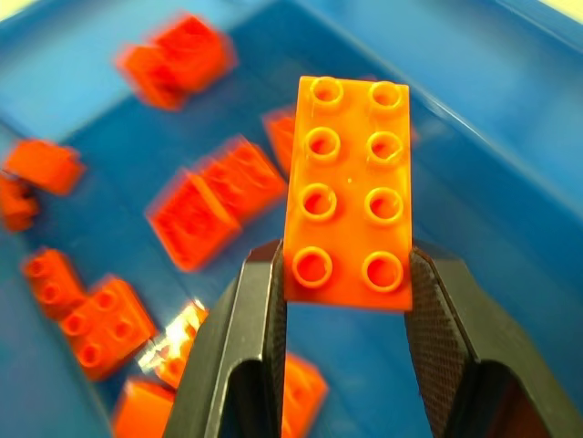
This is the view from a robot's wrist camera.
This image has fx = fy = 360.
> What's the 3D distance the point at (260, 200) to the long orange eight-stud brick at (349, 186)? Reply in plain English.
Measured in 3D, the distance from the point at (260, 200) to the long orange eight-stud brick at (349, 186) is 7.8 cm.
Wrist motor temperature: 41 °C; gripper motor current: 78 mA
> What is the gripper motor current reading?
78 mA
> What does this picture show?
A dark two-jawed gripper holds up an orange toy brick above a blue container with more orange-red bricks scattered in it.
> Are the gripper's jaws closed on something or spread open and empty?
closed on something
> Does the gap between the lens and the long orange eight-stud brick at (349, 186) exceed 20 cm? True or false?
False
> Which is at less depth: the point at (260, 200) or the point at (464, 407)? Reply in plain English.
In this photo, of the point at (260, 200) and the point at (464, 407), the one closer to the camera is the point at (464, 407).
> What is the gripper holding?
an orange toy brick with eight studs
